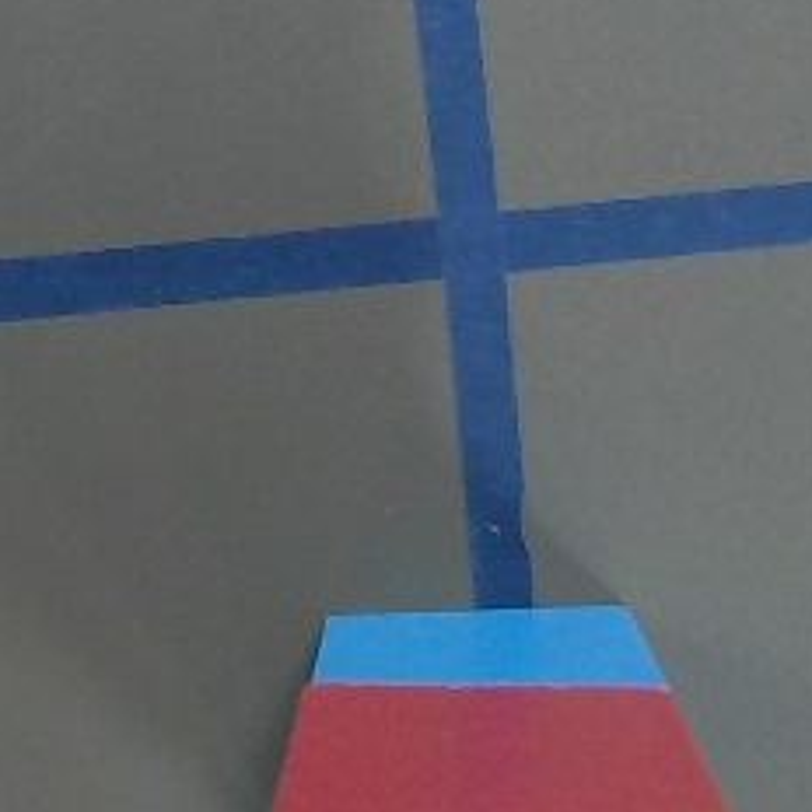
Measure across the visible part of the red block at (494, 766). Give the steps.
True size ≈ 5.3 cm
Opposite edges: (280, 788), (694, 747)
Size in pixels = √((694 − 280)² + (788 − 747)²) = 416 px
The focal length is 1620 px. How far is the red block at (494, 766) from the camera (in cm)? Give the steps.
Distance = focal length × true size ÷ size in pixels = 1620 × 5.3 ÷ 416 = 20.6 cm
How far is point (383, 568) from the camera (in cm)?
26.9
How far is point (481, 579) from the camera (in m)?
0.27
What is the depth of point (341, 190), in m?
0.26
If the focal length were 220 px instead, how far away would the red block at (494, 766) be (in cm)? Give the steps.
Distance = focal length × true size ÷ size in pixels = 220 × 5.3 ÷ 416 = 2.8 cm
